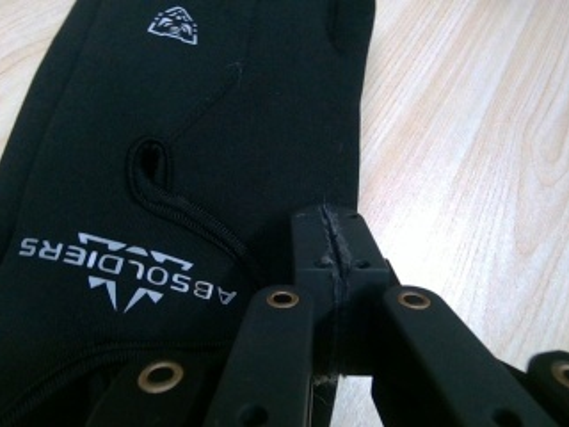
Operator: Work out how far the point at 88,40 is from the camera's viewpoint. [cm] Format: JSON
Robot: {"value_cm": 12.2}
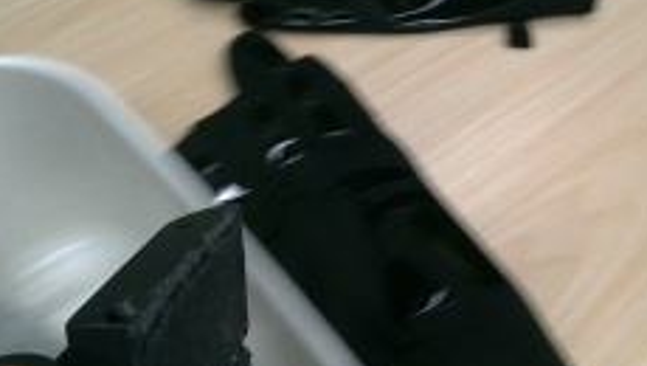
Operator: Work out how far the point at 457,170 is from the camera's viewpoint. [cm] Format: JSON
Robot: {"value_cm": 27.5}
